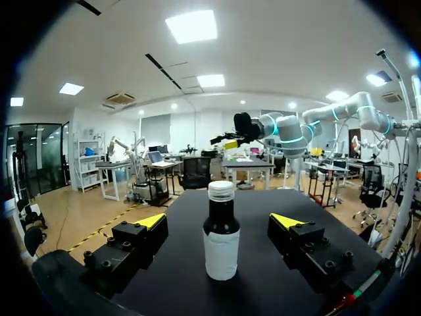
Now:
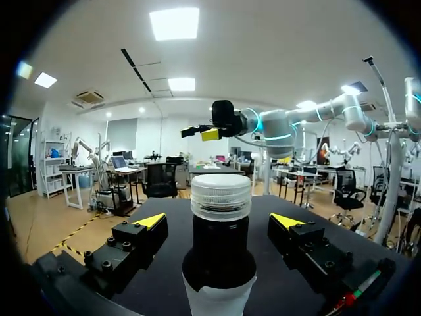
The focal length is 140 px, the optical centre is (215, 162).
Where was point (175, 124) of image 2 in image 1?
[209, 117]
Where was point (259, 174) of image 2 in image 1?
[292, 166]
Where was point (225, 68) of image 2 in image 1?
[251, 63]
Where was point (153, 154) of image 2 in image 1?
[188, 147]
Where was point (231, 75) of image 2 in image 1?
[257, 69]
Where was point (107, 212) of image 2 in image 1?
[144, 202]
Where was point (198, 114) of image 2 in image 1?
[231, 107]
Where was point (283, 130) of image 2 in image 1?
[295, 134]
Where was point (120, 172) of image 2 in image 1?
[157, 167]
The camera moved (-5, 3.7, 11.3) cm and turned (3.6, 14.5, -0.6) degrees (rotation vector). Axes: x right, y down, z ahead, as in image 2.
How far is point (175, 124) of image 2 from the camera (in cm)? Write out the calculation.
In image 1: (209, 117)
Lens distortion: small
Without the rotation = (209, 117) rotated by (-3.6, -14.5, 0.6) degrees = (173, 125)
Disparity in x = 173 - 175 = -2 px, too small to triangulate
Estimated depth ≈ 434.3 cm
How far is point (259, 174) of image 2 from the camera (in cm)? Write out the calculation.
In image 1: (292, 166)
Lens distortion: too large to triangulate
Estimated depth ≈ 413.1 cm
